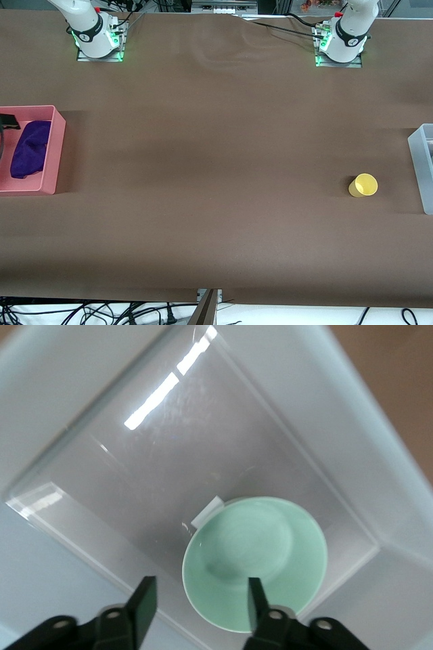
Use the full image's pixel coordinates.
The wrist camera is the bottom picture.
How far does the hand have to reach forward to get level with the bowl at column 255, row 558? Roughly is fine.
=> The bowl at column 255, row 558: 4 in.
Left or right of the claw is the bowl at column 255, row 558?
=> I'm going with right.
